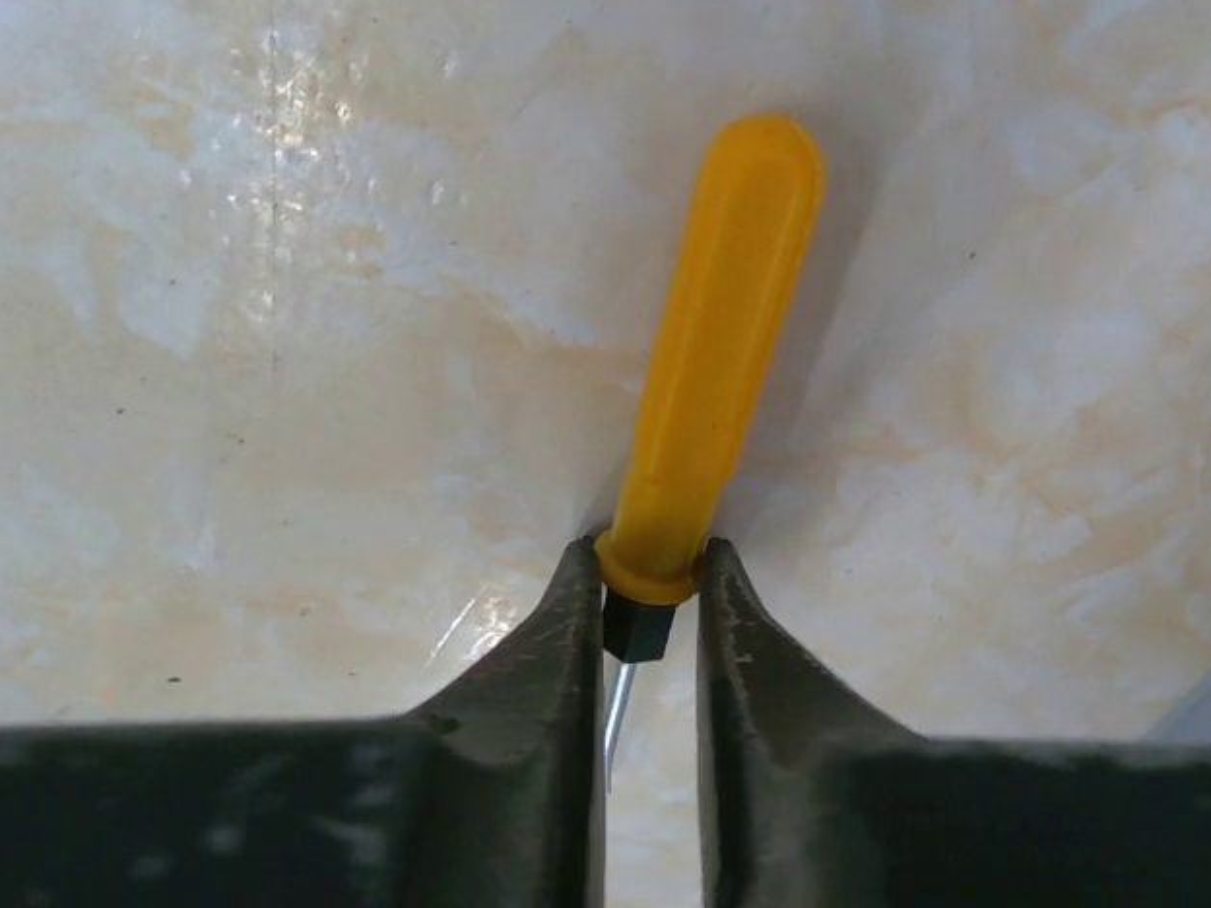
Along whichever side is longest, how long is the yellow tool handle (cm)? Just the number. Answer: 7.7
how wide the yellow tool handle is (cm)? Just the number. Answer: 1.6
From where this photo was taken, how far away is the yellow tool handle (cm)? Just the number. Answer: 10.9
